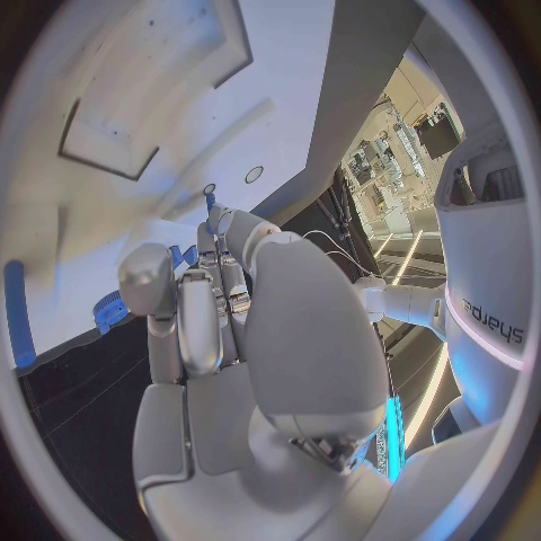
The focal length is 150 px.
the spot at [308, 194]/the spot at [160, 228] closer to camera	spot at [160, 228]
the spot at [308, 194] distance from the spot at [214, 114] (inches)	16
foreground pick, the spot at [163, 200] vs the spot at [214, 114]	spot at [214, 114]
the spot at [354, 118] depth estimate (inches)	6
